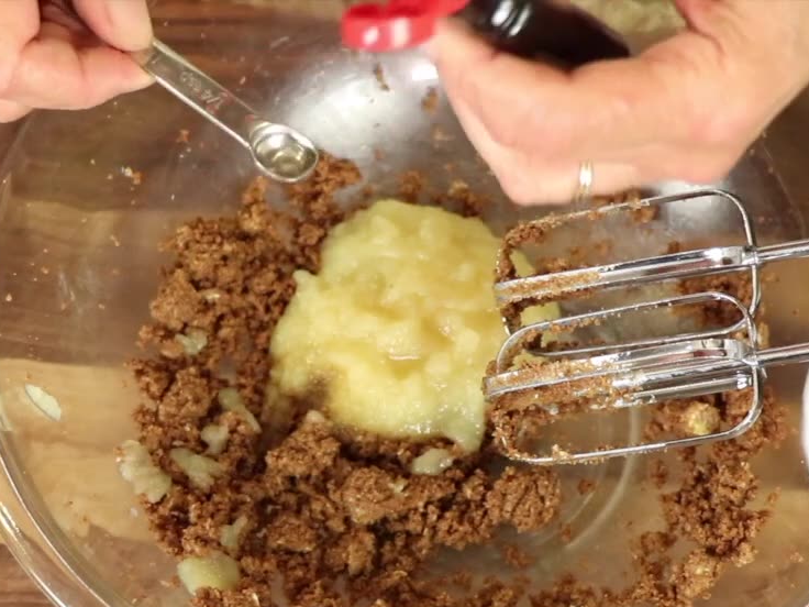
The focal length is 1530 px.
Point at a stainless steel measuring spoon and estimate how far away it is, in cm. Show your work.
Position in the image: (232, 116)
Edges: (142, 50), (310, 172)
Size in the image = sqrt((310 - 142)^2 + (172 - 50)^2) = 208 px
Real size ≈ 5.9 cm
Depth = focal length * real size / size in the image = 1530 * 5.9 / 208 = 43.4 cm
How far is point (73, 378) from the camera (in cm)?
43.2
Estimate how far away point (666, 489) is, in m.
0.44
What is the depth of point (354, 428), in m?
0.44
